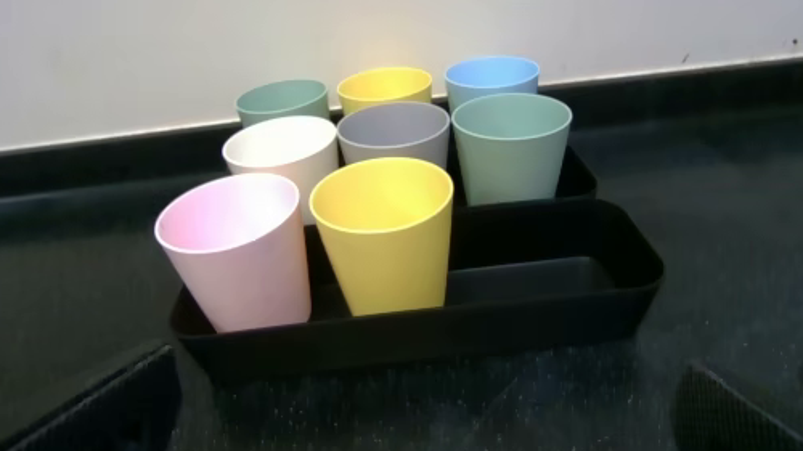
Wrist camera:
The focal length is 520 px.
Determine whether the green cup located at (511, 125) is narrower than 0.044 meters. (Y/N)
N.

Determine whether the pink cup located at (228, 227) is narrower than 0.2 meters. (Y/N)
Y.

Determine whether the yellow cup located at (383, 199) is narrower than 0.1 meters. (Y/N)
Y.

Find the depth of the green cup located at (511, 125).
The depth is 36.6 centimeters.

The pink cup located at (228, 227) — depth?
About 29.8 centimeters.

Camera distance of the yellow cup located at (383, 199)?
Somewhere near 30.2 centimeters.

